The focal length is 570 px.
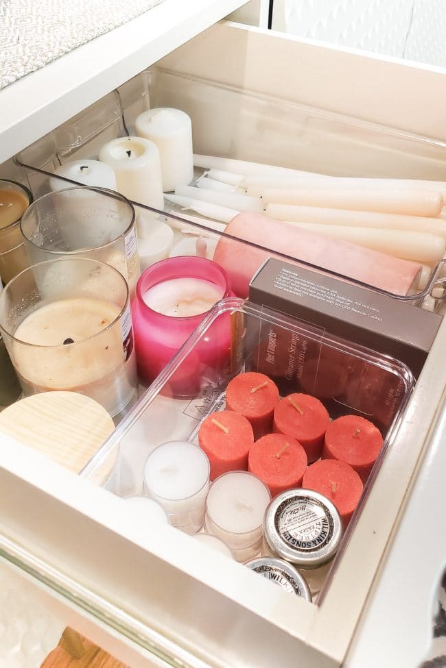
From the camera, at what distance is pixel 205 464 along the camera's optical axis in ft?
1.77

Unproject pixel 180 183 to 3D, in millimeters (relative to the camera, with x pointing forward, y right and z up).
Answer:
(831, -62, 218)

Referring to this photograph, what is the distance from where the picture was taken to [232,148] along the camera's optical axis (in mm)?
869

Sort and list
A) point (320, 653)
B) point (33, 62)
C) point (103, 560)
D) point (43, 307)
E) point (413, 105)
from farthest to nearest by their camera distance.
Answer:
point (413, 105) > point (43, 307) > point (33, 62) > point (103, 560) > point (320, 653)

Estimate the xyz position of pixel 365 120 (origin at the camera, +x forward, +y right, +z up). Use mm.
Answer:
(764, 189, 285)

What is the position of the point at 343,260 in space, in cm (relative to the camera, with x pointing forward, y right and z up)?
(64, 13, 8)

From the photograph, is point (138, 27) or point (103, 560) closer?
point (103, 560)

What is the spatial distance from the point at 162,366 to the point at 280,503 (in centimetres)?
22

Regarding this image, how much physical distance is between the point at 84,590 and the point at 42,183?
1.64 ft

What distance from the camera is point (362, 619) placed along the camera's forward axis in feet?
0.88

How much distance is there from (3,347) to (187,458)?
0.24 m

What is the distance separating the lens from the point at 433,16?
136cm

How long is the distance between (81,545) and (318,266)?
37 cm

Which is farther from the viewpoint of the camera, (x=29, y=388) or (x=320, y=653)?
(x=29, y=388)

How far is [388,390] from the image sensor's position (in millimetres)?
559

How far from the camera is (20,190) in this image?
67cm

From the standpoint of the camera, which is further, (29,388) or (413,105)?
(413,105)

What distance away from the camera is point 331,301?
0.56 metres

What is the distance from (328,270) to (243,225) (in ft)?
0.45

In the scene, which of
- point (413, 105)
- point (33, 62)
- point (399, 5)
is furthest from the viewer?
point (399, 5)

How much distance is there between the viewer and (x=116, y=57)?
0.52 metres

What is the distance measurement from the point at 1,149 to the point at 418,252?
457 mm

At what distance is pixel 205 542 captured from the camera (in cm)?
50
